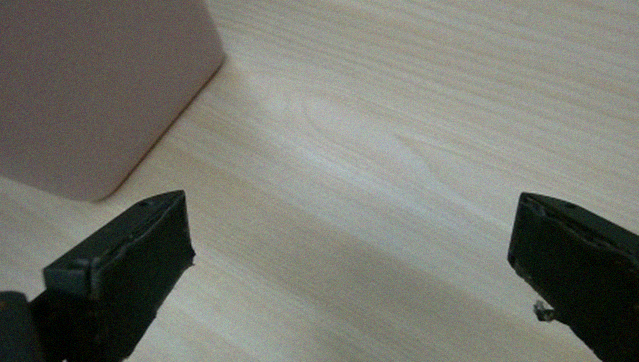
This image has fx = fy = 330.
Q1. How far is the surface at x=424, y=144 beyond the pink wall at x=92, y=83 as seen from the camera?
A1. 3.7 cm.

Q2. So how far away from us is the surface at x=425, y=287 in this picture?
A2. 17.2 cm.

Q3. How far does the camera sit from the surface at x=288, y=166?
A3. 20.6 cm.

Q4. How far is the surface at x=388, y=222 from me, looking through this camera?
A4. 18.7 cm.

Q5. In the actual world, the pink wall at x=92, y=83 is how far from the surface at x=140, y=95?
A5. 2.9 cm.

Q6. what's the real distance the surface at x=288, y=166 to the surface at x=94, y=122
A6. 11.0 cm.

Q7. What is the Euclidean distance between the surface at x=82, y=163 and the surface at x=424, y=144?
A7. 20.1 cm.

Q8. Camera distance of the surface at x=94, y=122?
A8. 17.7 cm.

